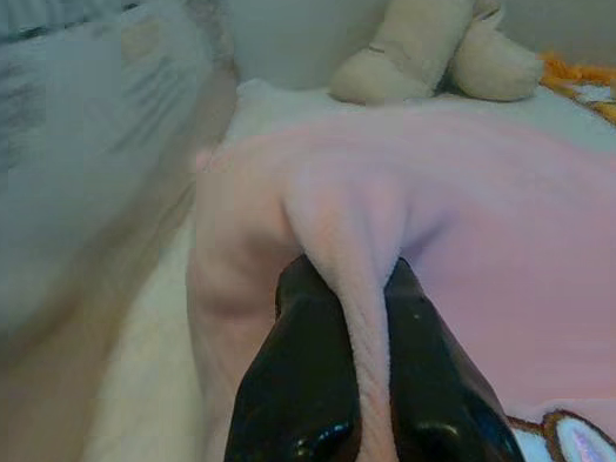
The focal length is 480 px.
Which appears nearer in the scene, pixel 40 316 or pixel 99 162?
pixel 40 316

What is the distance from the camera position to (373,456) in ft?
0.19

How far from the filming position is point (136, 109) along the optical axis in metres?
0.57

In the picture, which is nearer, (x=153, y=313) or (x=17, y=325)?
(x=17, y=325)

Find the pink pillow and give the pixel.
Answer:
[544,254]

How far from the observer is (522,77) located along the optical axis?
1.01 meters

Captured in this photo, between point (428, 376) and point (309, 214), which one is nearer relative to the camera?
point (428, 376)

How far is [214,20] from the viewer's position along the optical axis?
1.01 m

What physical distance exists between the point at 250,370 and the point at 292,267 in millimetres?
21

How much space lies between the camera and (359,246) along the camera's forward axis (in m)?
0.07

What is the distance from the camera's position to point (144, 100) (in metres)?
0.59

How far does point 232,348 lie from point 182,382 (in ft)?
0.86

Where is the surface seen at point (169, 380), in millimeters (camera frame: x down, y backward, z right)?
(117, -372, -108)

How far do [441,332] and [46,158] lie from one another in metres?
0.41

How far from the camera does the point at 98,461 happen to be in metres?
0.32

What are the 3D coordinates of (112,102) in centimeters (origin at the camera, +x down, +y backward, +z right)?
(-13.8, -51.6, -21.2)

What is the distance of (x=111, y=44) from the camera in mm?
534

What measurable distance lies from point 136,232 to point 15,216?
0.584 feet
